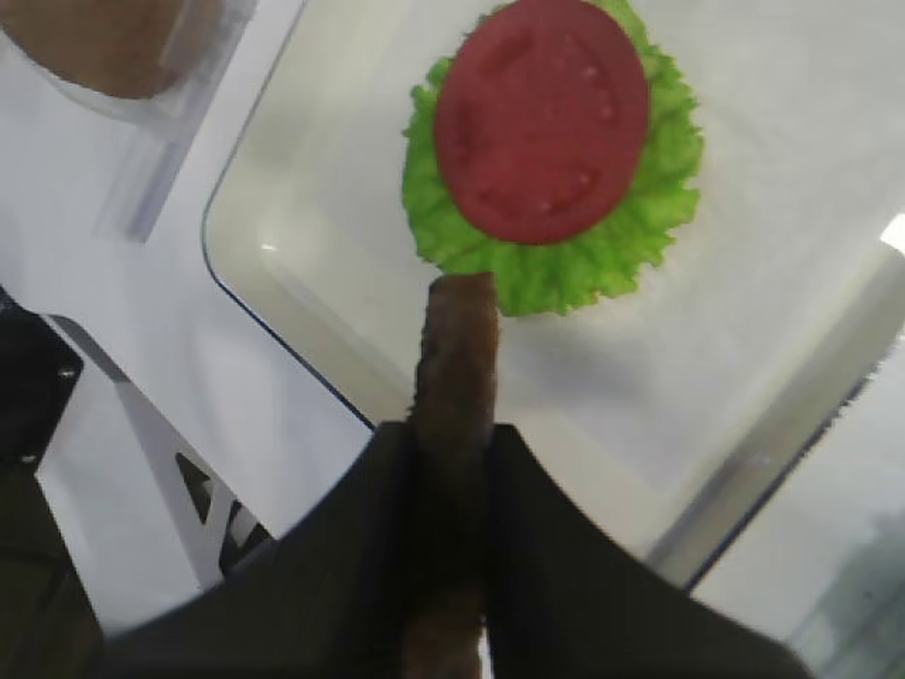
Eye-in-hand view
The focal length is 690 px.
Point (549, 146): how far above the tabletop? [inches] 1.2
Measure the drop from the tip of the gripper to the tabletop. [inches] 6.0
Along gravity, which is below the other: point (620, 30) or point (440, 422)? point (620, 30)
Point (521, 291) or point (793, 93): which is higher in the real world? point (521, 291)
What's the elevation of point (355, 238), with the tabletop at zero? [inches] 0.0
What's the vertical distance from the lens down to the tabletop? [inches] 10.3
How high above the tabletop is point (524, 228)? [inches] 1.1
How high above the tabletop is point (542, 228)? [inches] 1.1
